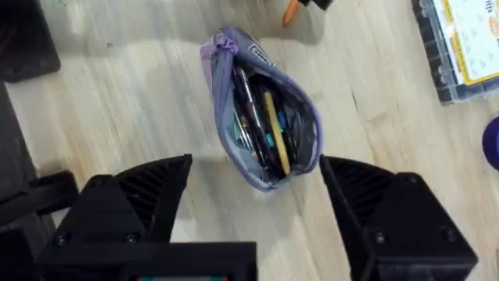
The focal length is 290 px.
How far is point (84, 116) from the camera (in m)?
0.378
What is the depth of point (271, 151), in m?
0.384
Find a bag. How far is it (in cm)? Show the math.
Position in the image: (231, 47)
Endpoints: (218, 128), (295, 82)
Size in the image = √((295 − 218)² + (128 − 82)²) = 90 px
Physical size ≈ 10.1 cm
Distance from the camera = focal length × physical size / size in the image = 290 × 10.1 / 90 = 32.5 cm
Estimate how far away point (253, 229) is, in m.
0.409
